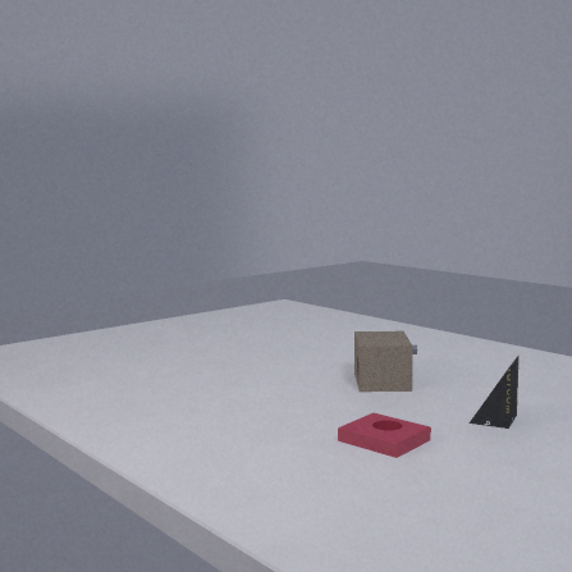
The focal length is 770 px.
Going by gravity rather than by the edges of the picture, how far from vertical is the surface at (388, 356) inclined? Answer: 0°
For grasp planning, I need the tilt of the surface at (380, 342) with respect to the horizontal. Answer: 2°
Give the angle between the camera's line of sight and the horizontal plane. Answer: 9°
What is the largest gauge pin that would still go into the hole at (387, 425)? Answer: 2.8 cm
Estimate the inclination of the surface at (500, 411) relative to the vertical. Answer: 0°
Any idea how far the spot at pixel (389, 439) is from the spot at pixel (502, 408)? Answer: 13.4 cm
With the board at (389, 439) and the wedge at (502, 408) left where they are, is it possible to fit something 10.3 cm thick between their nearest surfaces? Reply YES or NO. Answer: NO
